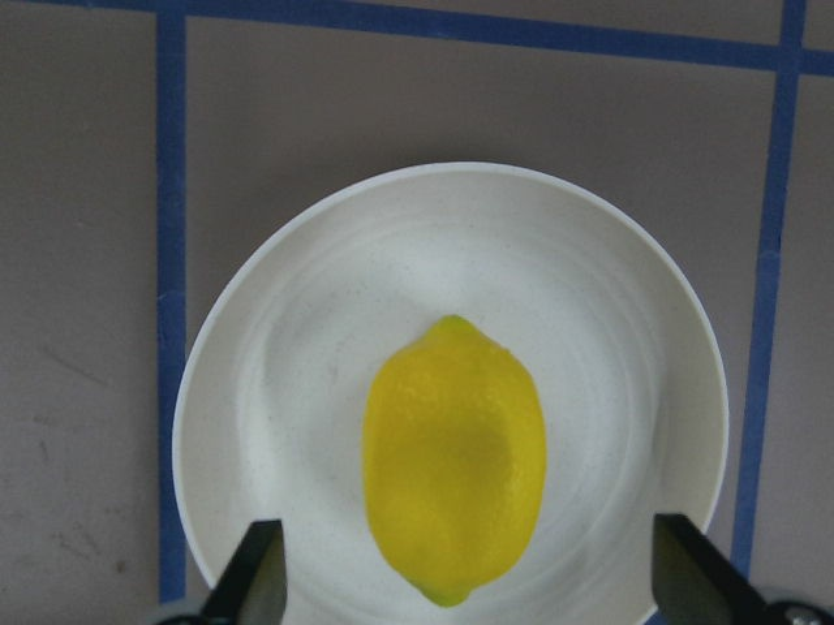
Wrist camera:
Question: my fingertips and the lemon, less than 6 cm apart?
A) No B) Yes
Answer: B

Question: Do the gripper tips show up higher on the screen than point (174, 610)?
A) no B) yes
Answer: B

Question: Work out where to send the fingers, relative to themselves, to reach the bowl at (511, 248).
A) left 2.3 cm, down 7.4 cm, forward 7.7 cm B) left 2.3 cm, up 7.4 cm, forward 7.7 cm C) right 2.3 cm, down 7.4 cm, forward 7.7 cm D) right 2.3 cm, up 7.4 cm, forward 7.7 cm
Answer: D

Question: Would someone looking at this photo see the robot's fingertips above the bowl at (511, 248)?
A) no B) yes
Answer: A

